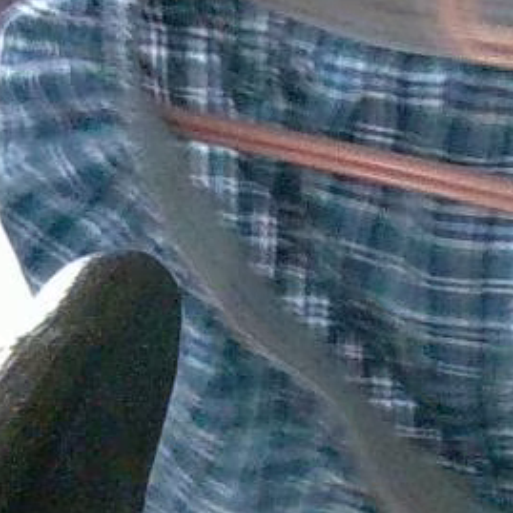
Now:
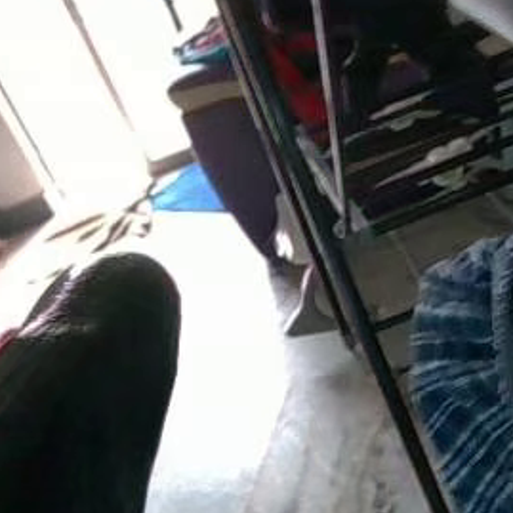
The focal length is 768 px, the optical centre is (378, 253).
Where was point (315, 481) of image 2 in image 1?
hidden
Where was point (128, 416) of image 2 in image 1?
on the gripper
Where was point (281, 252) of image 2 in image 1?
hidden
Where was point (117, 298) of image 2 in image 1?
on the gripper
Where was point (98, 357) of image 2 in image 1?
on the gripper
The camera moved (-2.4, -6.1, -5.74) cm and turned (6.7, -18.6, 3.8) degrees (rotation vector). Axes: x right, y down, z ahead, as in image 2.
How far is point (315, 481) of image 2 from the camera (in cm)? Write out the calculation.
Same point in image 1: hidden, so can't triangulate
Depth ≈ 115.0 cm
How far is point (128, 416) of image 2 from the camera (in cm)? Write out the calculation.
Same point in image 1: it moves with the camera, so can't triangulate
Depth ≈ 7.9 cm
